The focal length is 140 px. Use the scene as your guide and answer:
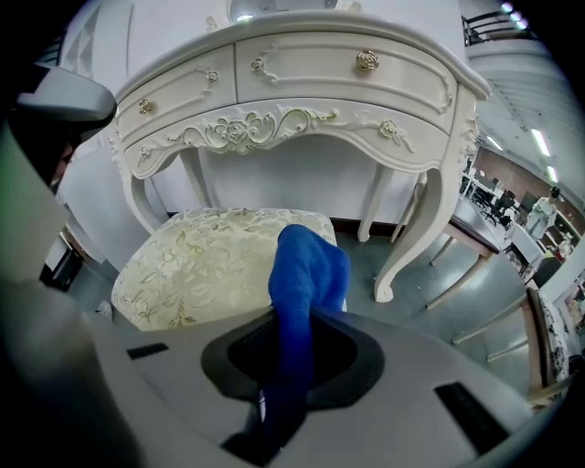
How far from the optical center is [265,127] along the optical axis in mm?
189

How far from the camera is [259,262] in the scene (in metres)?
0.15

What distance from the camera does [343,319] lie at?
78mm

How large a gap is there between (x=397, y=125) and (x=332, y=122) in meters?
0.10

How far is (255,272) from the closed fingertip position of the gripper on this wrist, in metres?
0.05

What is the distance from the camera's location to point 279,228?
192 millimetres

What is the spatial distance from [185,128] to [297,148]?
0.49 m

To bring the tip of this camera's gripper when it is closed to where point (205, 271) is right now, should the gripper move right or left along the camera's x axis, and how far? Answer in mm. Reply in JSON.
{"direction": "left", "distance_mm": 92}

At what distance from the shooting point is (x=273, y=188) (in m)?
0.71

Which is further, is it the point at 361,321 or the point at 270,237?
the point at 270,237

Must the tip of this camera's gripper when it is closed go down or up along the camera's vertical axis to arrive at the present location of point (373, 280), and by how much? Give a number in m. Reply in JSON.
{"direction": "down", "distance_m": 0.155}

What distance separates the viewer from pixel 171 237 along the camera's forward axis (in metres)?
0.18

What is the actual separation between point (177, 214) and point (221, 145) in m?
0.16

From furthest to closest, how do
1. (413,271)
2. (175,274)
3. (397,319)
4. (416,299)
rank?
1. (413,271)
2. (416,299)
3. (397,319)
4. (175,274)

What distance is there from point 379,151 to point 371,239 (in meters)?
0.72

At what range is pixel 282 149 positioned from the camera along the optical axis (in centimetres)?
57.4

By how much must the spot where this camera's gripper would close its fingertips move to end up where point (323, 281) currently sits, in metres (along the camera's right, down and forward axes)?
(0.032, -0.015, 0.010)

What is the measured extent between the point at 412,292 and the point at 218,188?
1185 mm

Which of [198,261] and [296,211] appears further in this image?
[296,211]

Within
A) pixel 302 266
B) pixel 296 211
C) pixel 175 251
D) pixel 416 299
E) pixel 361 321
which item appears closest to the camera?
pixel 361 321

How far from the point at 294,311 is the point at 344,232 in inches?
32.10

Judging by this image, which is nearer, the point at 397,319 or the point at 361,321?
the point at 361,321

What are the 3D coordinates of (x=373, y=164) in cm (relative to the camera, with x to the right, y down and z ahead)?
(38.0, -35.0, 56.9)

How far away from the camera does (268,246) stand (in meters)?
0.17

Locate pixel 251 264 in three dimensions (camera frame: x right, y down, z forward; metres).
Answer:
(-0.047, 0.030, 0.145)

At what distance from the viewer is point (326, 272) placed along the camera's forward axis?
0.12m

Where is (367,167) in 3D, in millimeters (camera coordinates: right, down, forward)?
(356, -338, 583)
